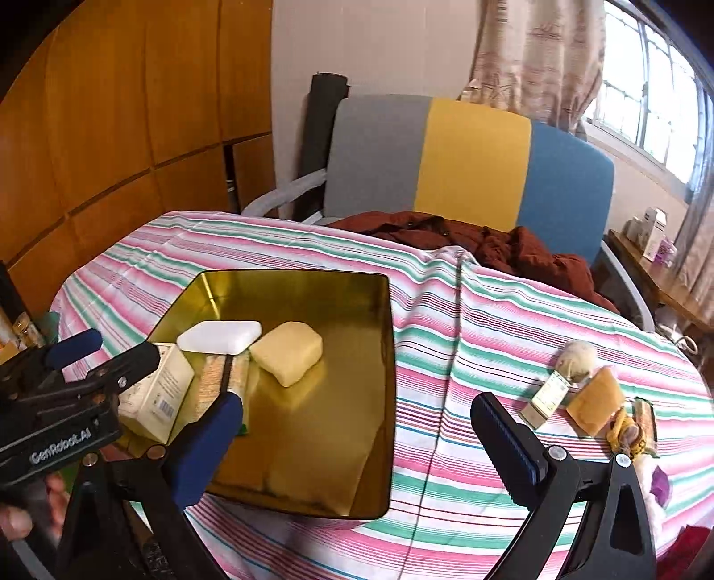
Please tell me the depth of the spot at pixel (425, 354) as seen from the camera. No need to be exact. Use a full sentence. Relative to the camera, the spot at pixel (425, 354) sits at a depth of 31 centimetres.
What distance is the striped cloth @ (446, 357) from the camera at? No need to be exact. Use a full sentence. The camera sees the striped cloth @ (446, 357) at a depth of 31 centimetres.
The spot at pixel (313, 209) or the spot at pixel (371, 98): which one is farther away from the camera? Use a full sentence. In this photo, of the spot at pixel (313, 209) and the spot at pixel (371, 98), the more distant one is the spot at pixel (313, 209).
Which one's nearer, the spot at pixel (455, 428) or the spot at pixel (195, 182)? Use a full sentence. Comparing the spot at pixel (455, 428) with the spot at pixel (195, 182), the nearer to the camera is the spot at pixel (455, 428).
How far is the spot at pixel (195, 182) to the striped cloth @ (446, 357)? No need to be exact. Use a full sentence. Between the spot at pixel (195, 182) and the striped cloth @ (446, 357), the distance is 117 centimetres.
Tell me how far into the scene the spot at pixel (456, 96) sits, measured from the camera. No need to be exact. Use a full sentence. From the lens, the spot at pixel (456, 96) is about 83 centimetres away.
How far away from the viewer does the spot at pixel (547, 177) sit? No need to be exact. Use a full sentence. The spot at pixel (547, 177) has a depth from the camera of 69 centimetres.
